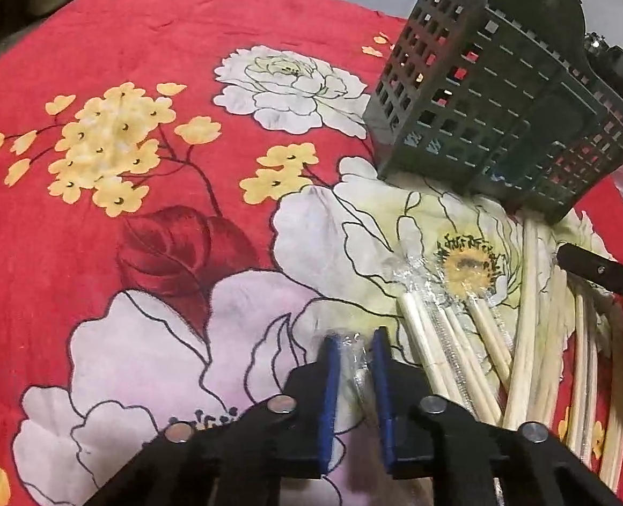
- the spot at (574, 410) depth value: 12 centimeters
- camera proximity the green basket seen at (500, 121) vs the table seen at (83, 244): the table
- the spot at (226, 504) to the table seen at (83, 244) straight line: 10 centimeters
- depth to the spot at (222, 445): 7 centimeters
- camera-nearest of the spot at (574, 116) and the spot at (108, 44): the spot at (574, 116)
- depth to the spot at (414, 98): 14 centimeters
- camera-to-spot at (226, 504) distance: 5 centimeters
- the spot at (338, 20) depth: 31 centimeters
